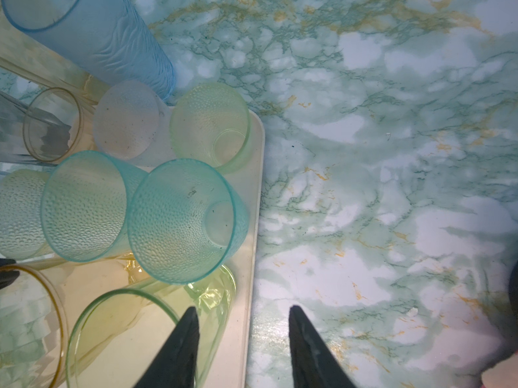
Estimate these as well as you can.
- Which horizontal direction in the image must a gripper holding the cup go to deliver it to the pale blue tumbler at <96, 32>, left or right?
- Left.
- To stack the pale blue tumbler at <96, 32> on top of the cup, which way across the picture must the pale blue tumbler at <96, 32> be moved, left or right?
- Right.
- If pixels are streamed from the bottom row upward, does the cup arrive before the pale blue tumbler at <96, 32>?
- Yes.
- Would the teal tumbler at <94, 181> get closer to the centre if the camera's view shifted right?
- No.
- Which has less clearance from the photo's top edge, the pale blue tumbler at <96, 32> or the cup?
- The pale blue tumbler.
